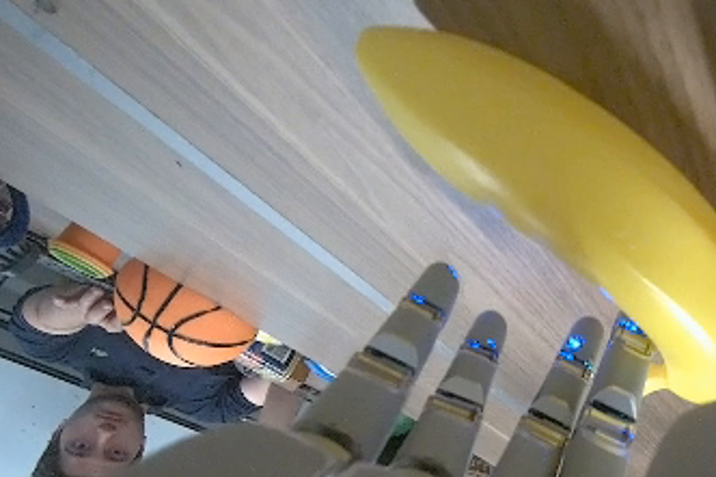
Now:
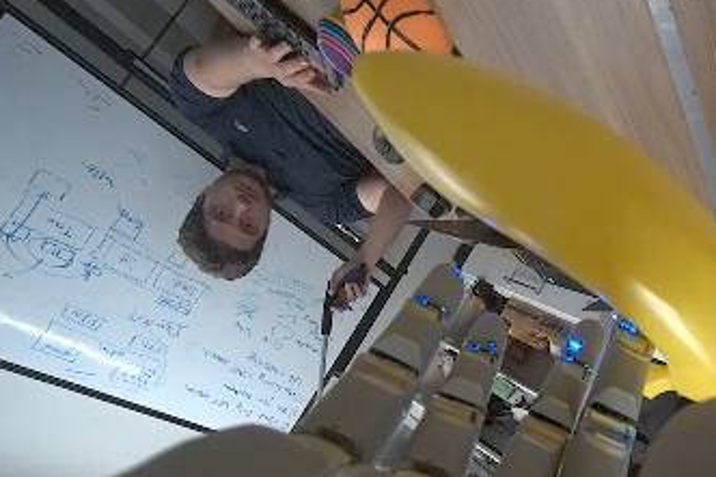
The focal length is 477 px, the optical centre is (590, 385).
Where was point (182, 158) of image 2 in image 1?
[39, 388]
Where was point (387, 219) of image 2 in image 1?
[278, 408]
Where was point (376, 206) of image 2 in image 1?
[263, 399]
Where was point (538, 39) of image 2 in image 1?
[325, 332]
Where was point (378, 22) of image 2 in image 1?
[156, 331]
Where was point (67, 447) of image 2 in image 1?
out of view
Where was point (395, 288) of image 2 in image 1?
hidden
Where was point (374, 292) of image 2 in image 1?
hidden
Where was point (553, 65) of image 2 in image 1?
[350, 346]
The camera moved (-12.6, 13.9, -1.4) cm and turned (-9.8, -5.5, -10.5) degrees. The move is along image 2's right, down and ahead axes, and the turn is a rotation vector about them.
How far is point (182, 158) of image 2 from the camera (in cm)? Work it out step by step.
Match in image 1: (39, 388)
Lens distortion: small, but non-square pixels can throw off triangulation
Depth by eye ~ 144.1 cm
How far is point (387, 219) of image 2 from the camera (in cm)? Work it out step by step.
Match in image 1: (278, 408)
Lens distortion: small, but non-square pixels can throw off triangulation
Depth by eye ~ 136.1 cm
